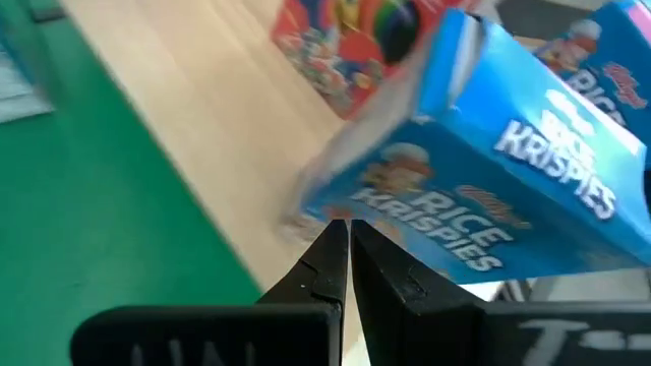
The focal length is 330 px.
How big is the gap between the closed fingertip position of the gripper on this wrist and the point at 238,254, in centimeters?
7.3

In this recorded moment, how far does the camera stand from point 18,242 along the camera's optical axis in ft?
0.79

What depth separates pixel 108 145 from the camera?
0.29 m

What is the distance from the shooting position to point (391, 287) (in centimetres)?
6.5

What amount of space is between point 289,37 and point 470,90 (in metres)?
0.15

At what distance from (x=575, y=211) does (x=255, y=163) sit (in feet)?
0.46

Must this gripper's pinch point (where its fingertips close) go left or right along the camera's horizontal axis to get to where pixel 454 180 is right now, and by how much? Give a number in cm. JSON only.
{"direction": "right", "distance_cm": 2.2}

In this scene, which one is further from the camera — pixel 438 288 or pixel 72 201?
pixel 72 201

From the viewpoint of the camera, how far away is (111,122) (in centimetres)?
29.3

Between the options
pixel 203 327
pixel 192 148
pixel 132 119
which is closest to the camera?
pixel 203 327

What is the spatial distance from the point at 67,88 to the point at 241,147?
222 mm

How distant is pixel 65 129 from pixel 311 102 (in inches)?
8.77

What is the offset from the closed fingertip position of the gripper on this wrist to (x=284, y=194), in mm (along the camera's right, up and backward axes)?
(-32, 11, -69)

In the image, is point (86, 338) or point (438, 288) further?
point (438, 288)

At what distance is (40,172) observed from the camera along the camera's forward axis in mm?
261

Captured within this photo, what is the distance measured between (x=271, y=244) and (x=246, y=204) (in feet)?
0.08

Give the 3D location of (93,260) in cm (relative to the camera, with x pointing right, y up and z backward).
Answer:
(-17.9, -6.2, -25.5)

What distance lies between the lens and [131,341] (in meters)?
0.04

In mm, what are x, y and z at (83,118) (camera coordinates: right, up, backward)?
(-209, 54, -286)

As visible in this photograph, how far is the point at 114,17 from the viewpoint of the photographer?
0.17 meters

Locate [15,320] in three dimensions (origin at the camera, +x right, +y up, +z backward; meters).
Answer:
(-0.213, -0.097, -0.228)

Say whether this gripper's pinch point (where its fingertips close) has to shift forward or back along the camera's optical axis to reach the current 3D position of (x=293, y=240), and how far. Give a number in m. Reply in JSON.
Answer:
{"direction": "forward", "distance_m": 0.062}

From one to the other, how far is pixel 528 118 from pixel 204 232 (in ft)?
0.90

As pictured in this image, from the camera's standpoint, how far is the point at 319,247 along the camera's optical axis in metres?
0.08

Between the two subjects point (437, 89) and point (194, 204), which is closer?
point (437, 89)

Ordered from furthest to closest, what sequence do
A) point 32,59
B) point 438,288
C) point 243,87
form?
point 32,59 > point 243,87 > point 438,288

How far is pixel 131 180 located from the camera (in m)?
0.28
